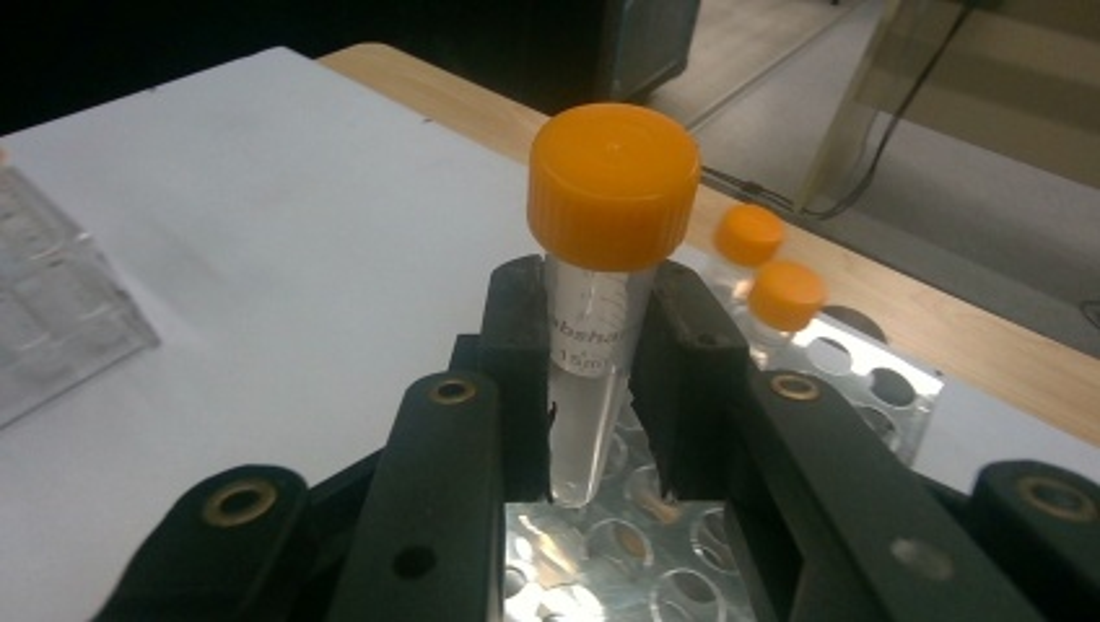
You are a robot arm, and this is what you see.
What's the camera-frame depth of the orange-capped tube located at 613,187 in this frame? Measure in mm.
63 millimetres
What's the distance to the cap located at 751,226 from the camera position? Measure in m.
0.18 metres
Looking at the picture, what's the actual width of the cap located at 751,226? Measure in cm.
2 centimetres
